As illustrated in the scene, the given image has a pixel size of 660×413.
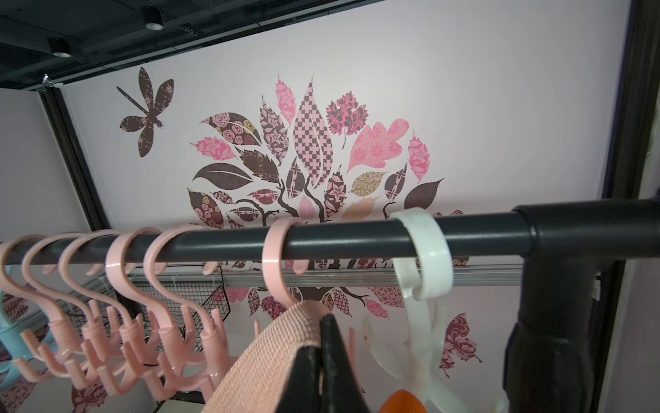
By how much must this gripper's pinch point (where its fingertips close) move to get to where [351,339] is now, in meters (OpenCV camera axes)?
(0.063, 0.228, 0.396)

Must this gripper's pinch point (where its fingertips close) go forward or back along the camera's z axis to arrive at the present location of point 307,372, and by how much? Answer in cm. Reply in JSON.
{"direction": "back", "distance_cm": 2.9}

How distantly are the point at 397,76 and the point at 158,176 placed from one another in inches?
24.75

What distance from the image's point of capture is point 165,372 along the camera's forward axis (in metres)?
0.18

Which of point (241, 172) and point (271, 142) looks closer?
point (271, 142)

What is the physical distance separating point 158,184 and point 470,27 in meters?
0.78

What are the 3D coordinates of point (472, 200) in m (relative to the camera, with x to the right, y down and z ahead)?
(0.326, 0.003, 0.497)

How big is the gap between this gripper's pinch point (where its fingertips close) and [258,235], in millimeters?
62

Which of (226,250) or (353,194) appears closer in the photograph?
(226,250)

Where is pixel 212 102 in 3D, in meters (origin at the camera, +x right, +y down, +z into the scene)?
(-0.252, -0.206, 0.534)

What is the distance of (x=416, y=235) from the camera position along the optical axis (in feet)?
0.36

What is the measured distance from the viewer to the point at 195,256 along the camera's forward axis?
0.14m

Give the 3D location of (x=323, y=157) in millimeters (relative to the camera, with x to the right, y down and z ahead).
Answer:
(3, -88, 527)

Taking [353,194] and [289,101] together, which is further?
[353,194]

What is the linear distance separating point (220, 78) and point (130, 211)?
451 millimetres

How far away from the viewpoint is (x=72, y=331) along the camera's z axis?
0.21 meters

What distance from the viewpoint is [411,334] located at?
0.14 metres

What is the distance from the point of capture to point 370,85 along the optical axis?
1.553 ft

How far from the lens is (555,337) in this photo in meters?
0.10

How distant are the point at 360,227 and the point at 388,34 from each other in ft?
1.51

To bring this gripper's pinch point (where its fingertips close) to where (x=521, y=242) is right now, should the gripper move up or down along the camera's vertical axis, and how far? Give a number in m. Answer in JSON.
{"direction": "up", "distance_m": 0.033}

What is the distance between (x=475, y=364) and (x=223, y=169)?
796mm

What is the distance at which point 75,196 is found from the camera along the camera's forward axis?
0.64m

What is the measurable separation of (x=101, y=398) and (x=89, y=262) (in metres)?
0.83

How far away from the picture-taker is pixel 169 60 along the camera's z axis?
1.726 feet
